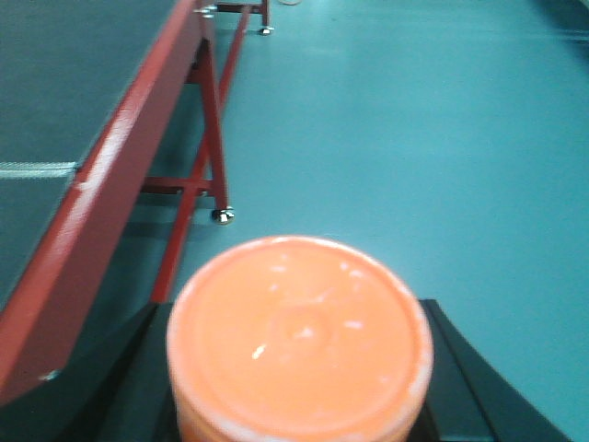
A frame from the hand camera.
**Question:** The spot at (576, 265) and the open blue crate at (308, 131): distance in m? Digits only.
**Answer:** not in this picture

**Question:** Where in the image can you see an orange cylinder?
**Answer:** (298, 331)

